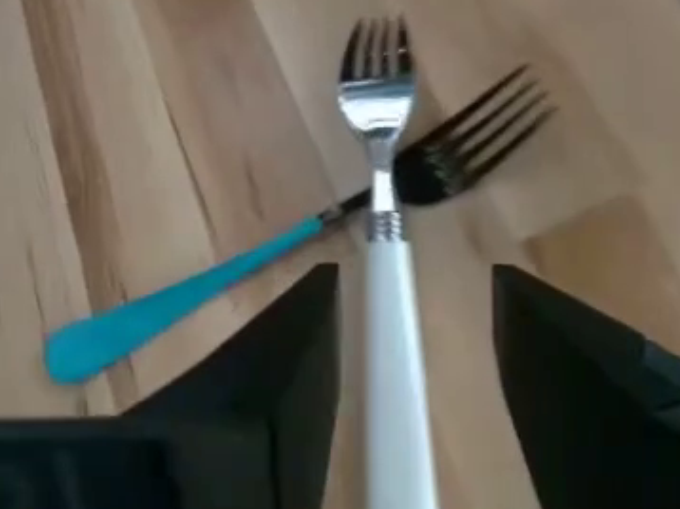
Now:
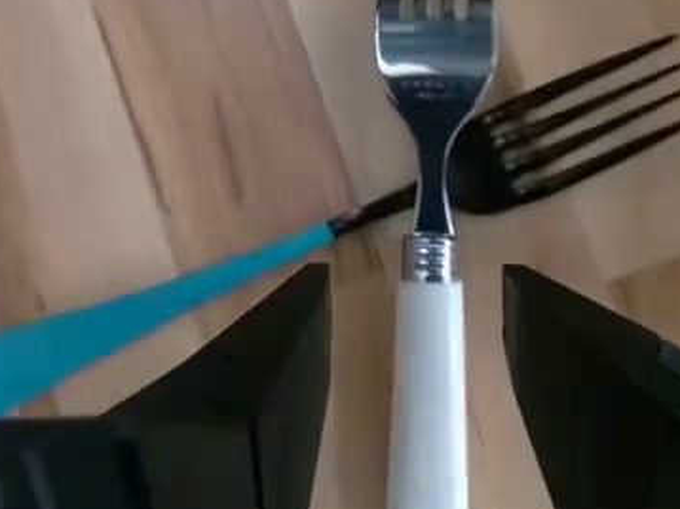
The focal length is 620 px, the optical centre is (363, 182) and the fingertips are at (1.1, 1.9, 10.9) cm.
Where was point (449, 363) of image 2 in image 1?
[404, 318]
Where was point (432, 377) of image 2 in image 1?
[391, 336]
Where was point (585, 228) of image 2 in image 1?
[498, 205]
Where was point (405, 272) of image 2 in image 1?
[368, 236]
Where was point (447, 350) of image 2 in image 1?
[401, 303]
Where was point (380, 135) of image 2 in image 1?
[351, 160]
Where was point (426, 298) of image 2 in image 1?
[382, 254]
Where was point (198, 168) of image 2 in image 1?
[232, 195]
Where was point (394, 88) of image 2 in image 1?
[353, 123]
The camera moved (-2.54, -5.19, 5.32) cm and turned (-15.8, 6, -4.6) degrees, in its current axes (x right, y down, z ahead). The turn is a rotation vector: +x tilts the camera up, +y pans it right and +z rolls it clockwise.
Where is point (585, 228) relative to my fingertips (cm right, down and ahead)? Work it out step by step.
Match in image 1: (498, 205)
Lens distortion: small
Corrected for the turn = (498, 205) rotated by (15.8, -6, 4.6) degrees = (438, 41)
Parallax in y = 41 - 228 = -187 px
Pixels from centre = 41 - 182 = -141 px
Depth = (focal length * move down - pixels from centre * move ahead) / parallax = (620 * (-5.19) - (-141) * 5.32) / (-187) = (-3217.8 - (-750.12)) / (-187) = -2467.68 / (-187) = 13.2 cm
Right of the camera = (x - centre x) * depth / focal length = (585 - 363) * 13.2 / 620 = 4.7 cm
Down from the camera = (y - centre y) * depth / focal length = (228 - 182) * 13.2 / 620 = 1.0 cm
Offset = (right, down, depth) - fingertips = (4.7, 1.0, 13.2) - (1.1, 1.9, 10.9) = (3.6, -0.9, 2.3) cm
Would closing now pinch that exact spot? no
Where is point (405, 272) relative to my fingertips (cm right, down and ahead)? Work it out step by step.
Match in image 1: (368, 236)
Lens distortion: small
Corrected for the turn = (368, 236) rotated by (15.8, -6, 4.6) degrees = (305, 61)
Parallax in y = 61 - 272 = -211 px
Pixels from centre = 61 - 182 = -121 px
Depth = (focal length * move down - pixels from centre * move ahead) / parallax = (620 * (-5.19) - (-121) * 5.32) / (-211) = (-3217.8 - (-643.72)) / (-211) = -2574.08 / (-211) = 12.2 cm
Right of the camera = (x - centre x) * depth / focal length = (405 - 363) * 12.2 / 620 = 0.8 cm
Down from the camera = (y - centre y) * depth / focal length = (272 - 182) * 12.2 / 620 = 1.8 cm
Offset = (right, down, depth) - fingertips = (0.8, 1.8, 12.2) - (1.1, 1.9, 10.9) = (-0.3, -0.1, 1.3) cm
Would closing now pinch that exact spot? maybe
